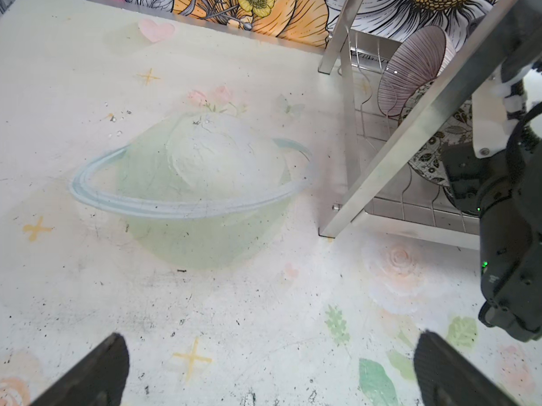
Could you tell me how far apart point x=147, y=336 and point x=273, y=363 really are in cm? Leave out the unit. 11.4
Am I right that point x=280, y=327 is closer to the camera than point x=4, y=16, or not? Yes
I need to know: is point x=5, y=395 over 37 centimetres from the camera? No
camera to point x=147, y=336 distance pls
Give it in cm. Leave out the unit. 27.0
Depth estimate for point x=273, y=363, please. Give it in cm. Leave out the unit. 28.1
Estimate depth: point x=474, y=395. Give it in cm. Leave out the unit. 7.4
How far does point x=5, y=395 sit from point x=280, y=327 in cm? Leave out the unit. 21.9
